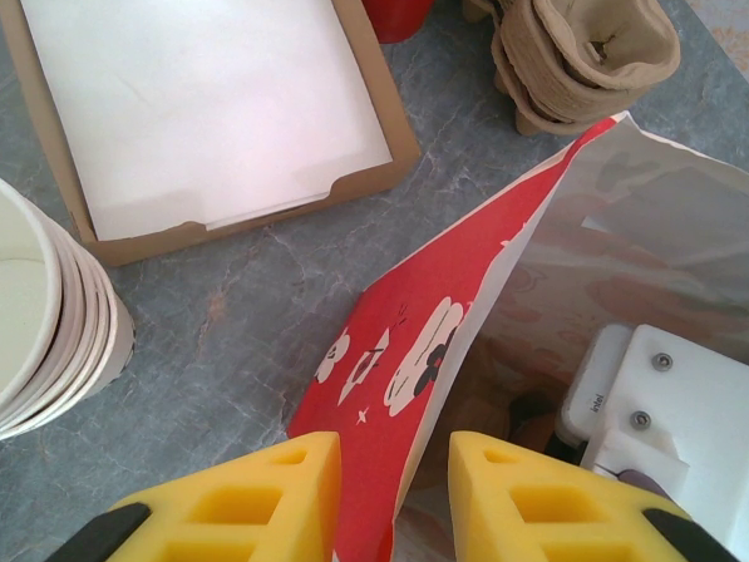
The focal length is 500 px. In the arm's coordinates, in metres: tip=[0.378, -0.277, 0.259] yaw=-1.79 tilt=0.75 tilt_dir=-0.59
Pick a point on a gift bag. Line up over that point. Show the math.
Gift bag: at (632, 228)
Going straight down, the gripper lands at: (388, 451)
Error right in the picture ~ 0.081 m
Error up in the picture ~ 0.058 m
Picture right, in the arm's axes = (cos(yaw), sin(yaw)) = (cos(-1.79), sin(-1.79)) = (-0.217, -0.976)
Picture up, in the arm's axes = (-sin(yaw), cos(yaw)) = (0.976, -0.217)
Move = error right * picture right + error up * picture up = 0.081 * (-0.217, -0.976) + 0.058 * (0.976, -0.217) = (0.039, -0.092) m
New position = tip + move = (0.378, -0.277) + (0.039, -0.092) = (0.417, -0.369) m
Length of the move = sqrt(0.039**2 + (-0.092)**2) = 0.100 m
Lined up to begin with (within 0.02 m)? 0.100 >= 0.02, so no
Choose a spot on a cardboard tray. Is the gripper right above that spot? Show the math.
Cardboard tray: at (378, 178)
Going straight down, the gripper lands at: (388, 451)
Error right in the picture ~ 0.055 m (as if seen from straight overhead; perspective puts the point's pixel left of the landing spot)
Error up in the picture ~ 0.152 m
Picture right, in the arm's axes = (cos(yaw), sin(yaw)) = (cos(-1.79), sin(-1.79)) = (-0.217, -0.976)
Picture up, in the arm's axes = (-sin(yaw), cos(yaw)) = (0.976, -0.217)
Move = error right * picture right + error up * picture up = 0.055 * (-0.217, -0.976) + 0.152 * (0.976, -0.217) = (0.136, -0.087) m
New position = tip + move = (0.378, -0.277) + (0.136, -0.087) = (0.514, -0.364) m
Length of the move = sqrt(0.136**2 + (-0.087)**2) = 0.161 m
Lined up (within 0.02 m)? 0.161 >= 0.02, so no
